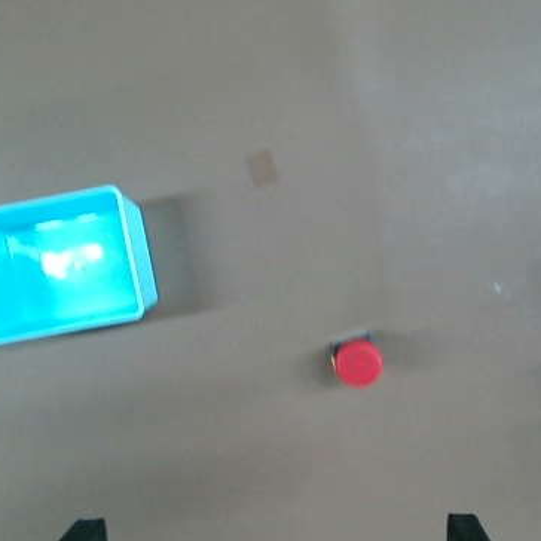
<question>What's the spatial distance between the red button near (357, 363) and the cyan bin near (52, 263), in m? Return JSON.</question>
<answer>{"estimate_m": 0.304}</answer>
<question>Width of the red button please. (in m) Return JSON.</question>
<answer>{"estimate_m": 0.040}</answer>
